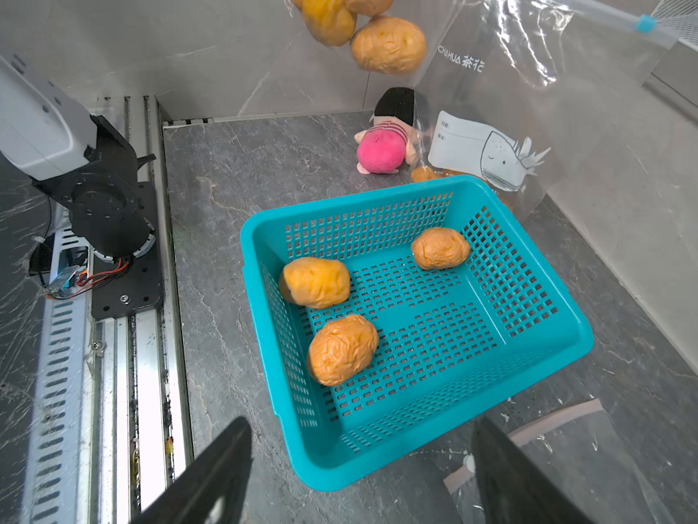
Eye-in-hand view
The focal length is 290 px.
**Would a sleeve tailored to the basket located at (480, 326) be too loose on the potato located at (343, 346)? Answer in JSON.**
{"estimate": "yes"}

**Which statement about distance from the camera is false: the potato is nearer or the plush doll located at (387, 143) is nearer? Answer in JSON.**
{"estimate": "the plush doll is nearer"}

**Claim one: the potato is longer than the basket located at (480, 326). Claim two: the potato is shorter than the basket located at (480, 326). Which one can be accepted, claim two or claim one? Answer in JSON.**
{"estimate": "claim two"}

